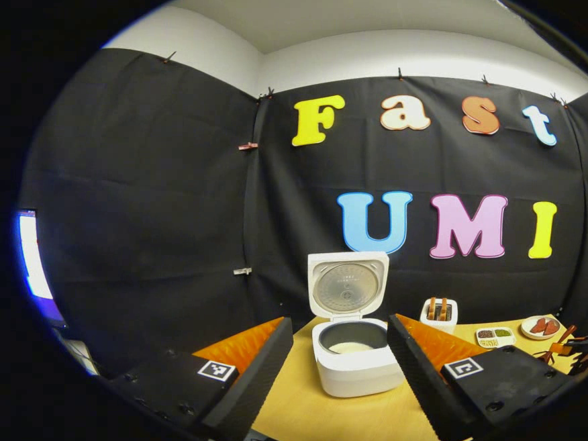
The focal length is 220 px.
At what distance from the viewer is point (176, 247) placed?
0.80 metres

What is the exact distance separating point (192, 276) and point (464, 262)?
1.13 meters

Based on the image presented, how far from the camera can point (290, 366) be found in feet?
1.72

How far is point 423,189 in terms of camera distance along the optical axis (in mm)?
736

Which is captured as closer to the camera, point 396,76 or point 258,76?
point 396,76

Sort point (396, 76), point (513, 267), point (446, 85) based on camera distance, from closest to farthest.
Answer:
point (513, 267) < point (446, 85) < point (396, 76)

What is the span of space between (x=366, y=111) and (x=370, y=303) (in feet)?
3.09

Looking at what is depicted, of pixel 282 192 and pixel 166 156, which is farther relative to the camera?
pixel 282 192

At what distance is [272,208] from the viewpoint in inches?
43.30

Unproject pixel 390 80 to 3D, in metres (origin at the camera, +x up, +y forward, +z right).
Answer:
(0.836, 0.810, 0.456)

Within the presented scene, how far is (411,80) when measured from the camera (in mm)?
748

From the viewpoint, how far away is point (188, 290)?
81.6 cm

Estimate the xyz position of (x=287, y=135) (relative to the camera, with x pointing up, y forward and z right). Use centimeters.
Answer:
(51.5, 108.1, -5.0)

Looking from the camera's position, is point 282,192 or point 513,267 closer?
point 513,267

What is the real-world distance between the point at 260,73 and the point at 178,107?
87.8cm

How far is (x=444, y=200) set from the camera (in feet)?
2.23

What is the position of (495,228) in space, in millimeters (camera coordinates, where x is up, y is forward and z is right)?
(-35, 565, 774)

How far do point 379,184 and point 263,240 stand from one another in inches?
25.87

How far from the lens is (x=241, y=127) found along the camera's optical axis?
1.10 m

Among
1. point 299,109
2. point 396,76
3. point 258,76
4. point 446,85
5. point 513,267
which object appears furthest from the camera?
point 258,76

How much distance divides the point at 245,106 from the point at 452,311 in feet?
4.92

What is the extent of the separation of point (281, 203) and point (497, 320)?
1.21 meters

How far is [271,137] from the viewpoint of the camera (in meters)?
1.13
